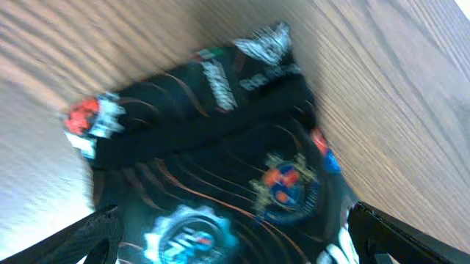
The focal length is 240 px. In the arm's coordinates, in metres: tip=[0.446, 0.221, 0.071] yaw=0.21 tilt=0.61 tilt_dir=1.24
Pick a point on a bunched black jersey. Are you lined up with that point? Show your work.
Bunched black jersey: at (220, 146)
Spot straight below the gripper: (206, 193)
Offset right in the picture ~ 0.009 m
Offset up in the picture ~ 0.028 m
Picture right, in the arm's axes = (cos(yaw), sin(yaw)) = (cos(0.21), sin(0.21)) = (0.978, 0.208)
Picture up, in the arm's axes = (-sin(yaw), cos(yaw)) = (-0.208, 0.978)
Move = offset right * picture right + offset up * picture up = 0.009 * (0.978, 0.208) + 0.028 * (-0.208, 0.978) = (0.003, 0.029) m
Target = tip + move = (0.446, 0.221) + (0.003, 0.029) = (0.449, 0.250) m
Length of the move = sqrt(0.003**2 + 0.029**2) = 0.029 m
Lined up (within 0.02 m)? 0.029 >= 0.02, so no
